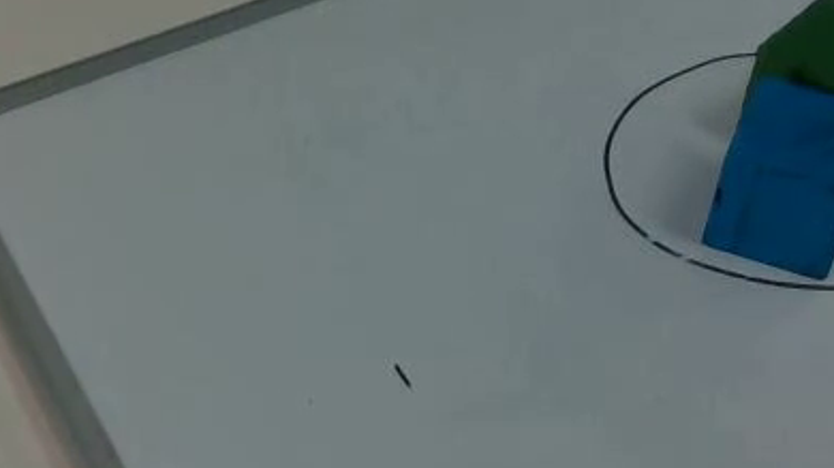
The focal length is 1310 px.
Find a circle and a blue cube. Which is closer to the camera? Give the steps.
Circle: at (666, 148), depth: about 56.1 cm
Blue cube: at (805, 148), depth: about 48.2 cm
Compare the depths: 48.2 < 56.1
Closer: blue cube
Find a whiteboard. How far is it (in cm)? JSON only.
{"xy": [381, 387], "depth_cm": 48.2}
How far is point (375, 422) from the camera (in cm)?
47.2
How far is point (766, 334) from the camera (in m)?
0.49
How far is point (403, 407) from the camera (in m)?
0.48
